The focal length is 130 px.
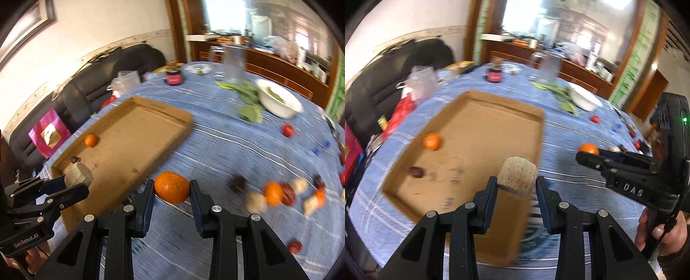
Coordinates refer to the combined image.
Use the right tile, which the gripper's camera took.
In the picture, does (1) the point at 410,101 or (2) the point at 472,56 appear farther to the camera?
(2) the point at 472,56

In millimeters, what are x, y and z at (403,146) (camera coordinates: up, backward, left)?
(-2, -186, 220)

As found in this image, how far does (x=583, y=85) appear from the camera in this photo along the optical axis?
884 mm

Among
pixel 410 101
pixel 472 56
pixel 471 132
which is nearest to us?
pixel 471 132

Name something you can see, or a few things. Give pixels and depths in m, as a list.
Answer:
- cardboard tray (483,121): 0.285 m
- pale chunk (517,175): 0.107 m

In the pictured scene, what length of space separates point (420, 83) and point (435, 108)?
0.445 meters

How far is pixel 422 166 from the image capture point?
7.16 inches

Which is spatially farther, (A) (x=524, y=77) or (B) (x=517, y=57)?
(B) (x=517, y=57)

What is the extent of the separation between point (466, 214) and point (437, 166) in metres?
0.163

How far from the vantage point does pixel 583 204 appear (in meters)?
0.202

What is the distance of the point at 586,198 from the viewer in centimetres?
21.1

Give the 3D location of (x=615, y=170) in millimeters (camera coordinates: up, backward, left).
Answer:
(-24, -98, -92)

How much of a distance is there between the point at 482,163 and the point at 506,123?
0.119 metres

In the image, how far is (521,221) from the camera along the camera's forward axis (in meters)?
0.151

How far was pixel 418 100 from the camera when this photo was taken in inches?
22.18

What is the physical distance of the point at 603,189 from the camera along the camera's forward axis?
23.2 centimetres

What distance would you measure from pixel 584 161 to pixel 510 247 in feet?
0.488

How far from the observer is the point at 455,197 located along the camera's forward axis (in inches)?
6.58
